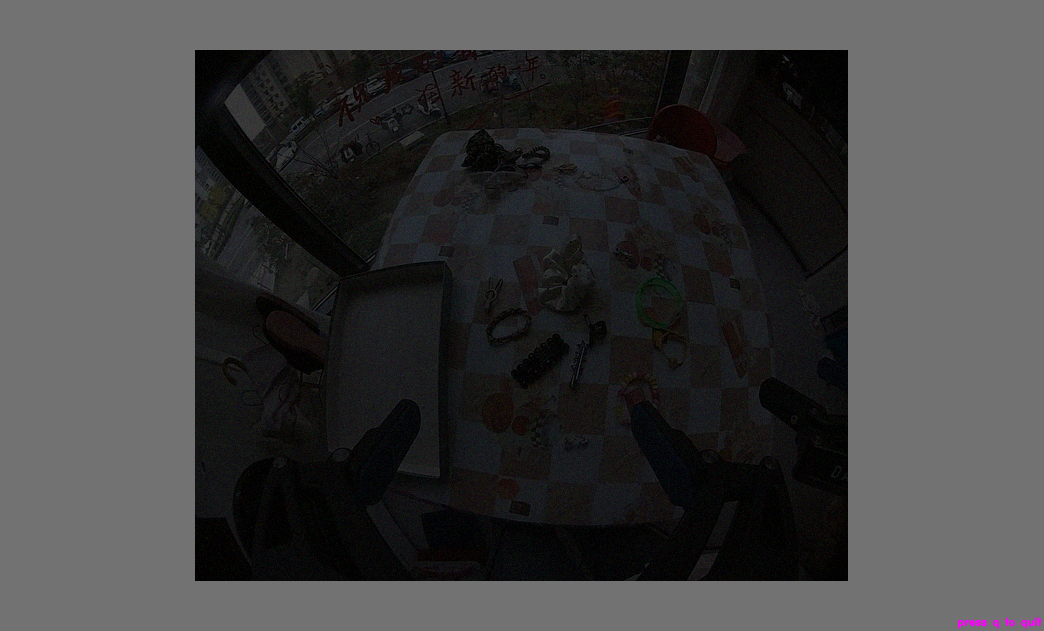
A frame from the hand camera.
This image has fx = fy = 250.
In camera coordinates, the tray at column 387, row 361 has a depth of 33.4 cm.
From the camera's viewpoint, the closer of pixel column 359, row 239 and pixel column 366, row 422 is pixel column 366, row 422.
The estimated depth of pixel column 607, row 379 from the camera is 31.3 cm.
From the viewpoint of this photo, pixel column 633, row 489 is 26.4 cm away.
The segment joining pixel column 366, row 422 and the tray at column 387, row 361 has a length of 10.4 cm.
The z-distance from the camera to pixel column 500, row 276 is 36.5 cm.
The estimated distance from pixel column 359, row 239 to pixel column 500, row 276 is 162.8 cm.
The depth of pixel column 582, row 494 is 27.0 cm.
